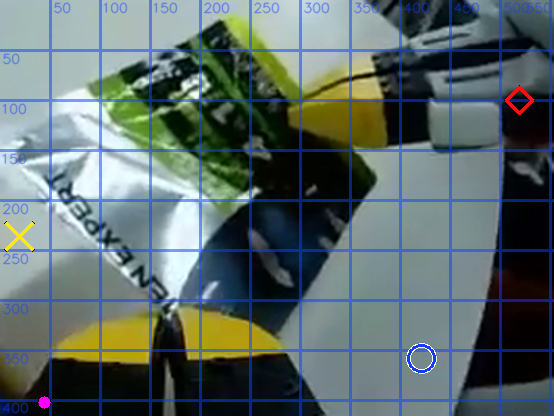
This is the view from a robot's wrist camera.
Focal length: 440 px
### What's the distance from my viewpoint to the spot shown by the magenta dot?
2.5 inches.

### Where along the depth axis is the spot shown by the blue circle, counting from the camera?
13.0 inches.

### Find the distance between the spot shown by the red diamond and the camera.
6.3 inches.

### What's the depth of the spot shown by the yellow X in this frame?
8.4 inches.

